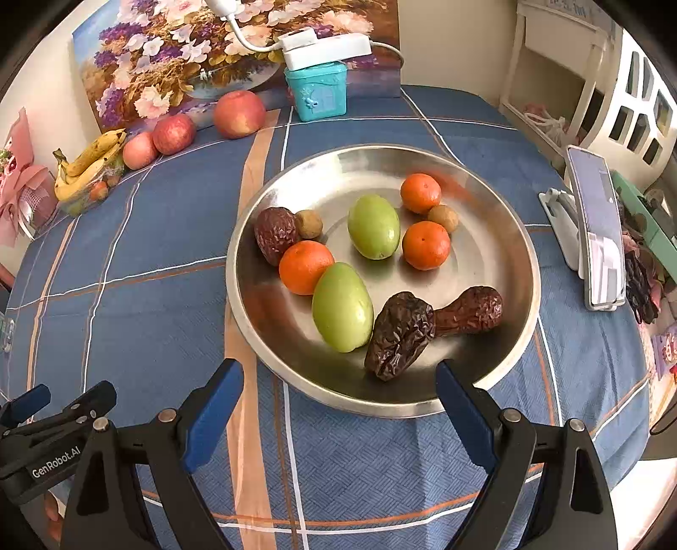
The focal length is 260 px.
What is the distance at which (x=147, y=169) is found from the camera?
312 millimetres

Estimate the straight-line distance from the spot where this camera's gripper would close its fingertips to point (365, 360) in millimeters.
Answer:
26

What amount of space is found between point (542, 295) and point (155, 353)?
335 mm

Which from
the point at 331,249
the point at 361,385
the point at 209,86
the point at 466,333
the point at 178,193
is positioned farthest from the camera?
the point at 209,86

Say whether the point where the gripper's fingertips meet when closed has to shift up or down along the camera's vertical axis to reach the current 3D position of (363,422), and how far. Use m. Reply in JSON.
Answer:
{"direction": "down", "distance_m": 0.045}

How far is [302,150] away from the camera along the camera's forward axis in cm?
26.5

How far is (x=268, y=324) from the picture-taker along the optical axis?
0.165 metres

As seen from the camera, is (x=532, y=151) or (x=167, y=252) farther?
(x=532, y=151)

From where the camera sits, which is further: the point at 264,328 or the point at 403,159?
the point at 403,159

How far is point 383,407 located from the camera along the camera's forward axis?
0.122 m

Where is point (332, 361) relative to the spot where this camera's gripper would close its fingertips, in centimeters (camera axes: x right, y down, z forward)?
(-0.5, 0.9, 3.5)

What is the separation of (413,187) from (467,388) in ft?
0.559

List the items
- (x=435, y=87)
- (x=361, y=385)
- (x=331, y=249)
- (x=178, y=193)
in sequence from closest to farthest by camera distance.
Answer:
(x=361, y=385)
(x=331, y=249)
(x=178, y=193)
(x=435, y=87)

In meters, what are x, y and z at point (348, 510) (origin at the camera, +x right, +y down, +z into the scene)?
(0.007, 0.137, 0.119)

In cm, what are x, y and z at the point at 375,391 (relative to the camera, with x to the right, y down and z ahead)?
(2.1, 5.7, 13.9)

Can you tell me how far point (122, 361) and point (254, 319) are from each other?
15.5 cm

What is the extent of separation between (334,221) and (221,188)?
139 millimetres

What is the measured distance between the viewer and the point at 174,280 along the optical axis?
0.207 meters

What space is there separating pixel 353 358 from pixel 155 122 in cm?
52.2

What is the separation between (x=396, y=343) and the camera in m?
0.143

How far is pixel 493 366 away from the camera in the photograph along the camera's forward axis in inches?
4.99

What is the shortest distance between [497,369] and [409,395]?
5.3 cm

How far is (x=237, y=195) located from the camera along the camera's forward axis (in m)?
0.243

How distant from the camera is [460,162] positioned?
252 mm

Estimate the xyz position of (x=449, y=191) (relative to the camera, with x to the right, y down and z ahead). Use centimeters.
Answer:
(10.6, -9.3, 21.6)

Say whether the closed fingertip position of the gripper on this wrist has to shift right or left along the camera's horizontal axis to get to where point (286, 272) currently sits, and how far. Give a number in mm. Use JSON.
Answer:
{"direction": "left", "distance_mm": 35}
